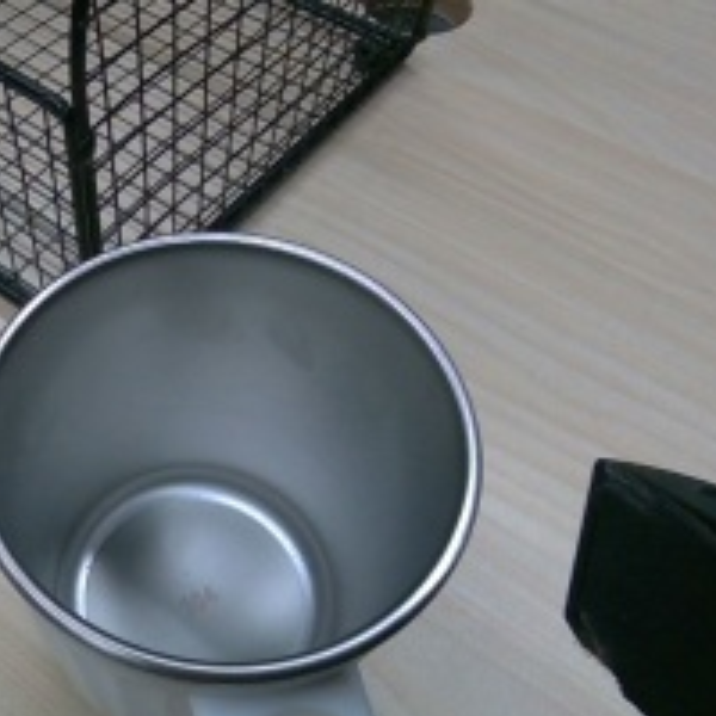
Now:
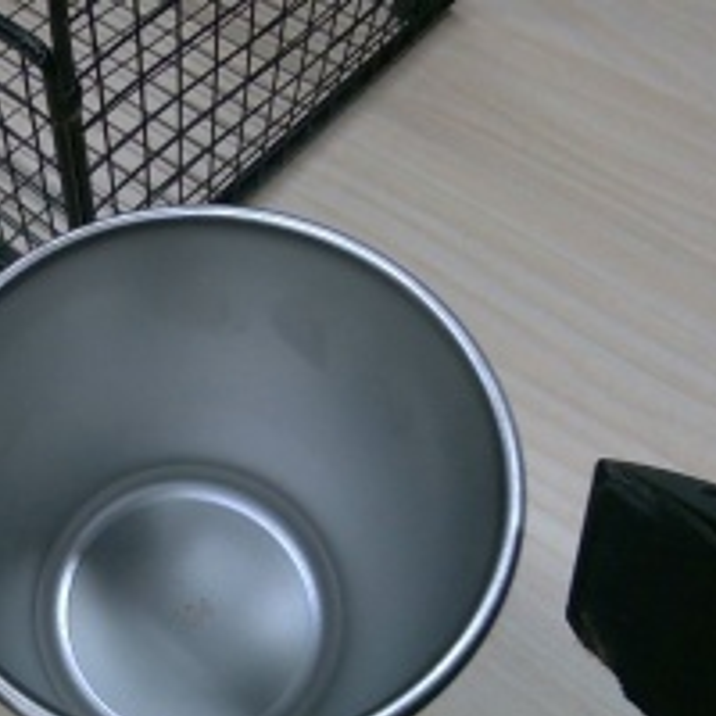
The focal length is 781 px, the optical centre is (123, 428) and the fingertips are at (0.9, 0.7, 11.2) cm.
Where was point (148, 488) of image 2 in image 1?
[157, 489]
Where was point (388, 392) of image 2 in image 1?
[369, 384]
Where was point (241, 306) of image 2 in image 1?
[242, 320]
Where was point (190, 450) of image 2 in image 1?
[194, 454]
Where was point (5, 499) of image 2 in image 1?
[36, 496]
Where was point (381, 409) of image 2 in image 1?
[363, 400]
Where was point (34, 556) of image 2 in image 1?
[55, 550]
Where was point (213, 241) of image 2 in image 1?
[219, 262]
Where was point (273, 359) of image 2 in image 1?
[268, 368]
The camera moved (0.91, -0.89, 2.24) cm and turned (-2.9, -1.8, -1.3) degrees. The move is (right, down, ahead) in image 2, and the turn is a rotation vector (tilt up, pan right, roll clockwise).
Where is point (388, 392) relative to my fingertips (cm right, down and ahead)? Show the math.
Same point in image 1: (369, 384)
Lens distortion: small
With the camera's turn undone = (369, 384) rotated by (2.9, 1.8, 1.3) degrees = (399, 349)
Shift in y = 349 - 392 = -43 px
Pixels from centre = 349 - 428 = -79 px
Depth = (focal length × move down - pixels from centre × move ahead) / shift = (781 × (-0.89) - (-79) × 2.24) / (-43) = (-695.09 - (-176.96)) / (-43) = -518.13 / (-43) = 12.0 cm
Right of the camera = (x - centre x) × depth / focal length = (388 - 123) × 12.0 / 781 = 4.1 cm
Down from the camera = (y - centre y) × depth / focal length = (392 - 428) × 12.0 / 781 = -0.6 cm
Offset = (right, down, depth) - fingertips = (4.1, -0.6, 12.0) - (0.9, 0.7, 11.2) = (3.2, -1.3, 0.8) cm
Between the fingers? maybe
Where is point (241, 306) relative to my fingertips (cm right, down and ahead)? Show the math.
Same point in image 1: (242, 320)
Lens distortion: small
With the camera's turn undone = (242, 320) rotated by (2.9, 1.8, 1.3) degrees = (271, 282)
Shift in x = 271 - 241 = 30 px
Pixels from centre = 271 - 123 = 148 px
Depth = (focal length × move right - pixels from centre × move ahead) / shift = (781 × 0.91 - 148 × 2.24) / 30 = (710.71 - 331.52) / 30 = 379.19 / 30 = 12.6 cm
Right of the camera = (x - centre x) × depth / focal length = (241 - 123) × 12.6 / 781 = 1.9 cm
Down from the camera = (y - centre y) × depth / focal length = (306 - 428) × 12.6 / 781 = -2.0 cm
Offset = (right, down, depth) - fingertips = (1.9, -2.0, 12.6) - (0.9, 0.7, 11.2) = (1.0, -2.7, 1.4) cm
Between the fingers? no
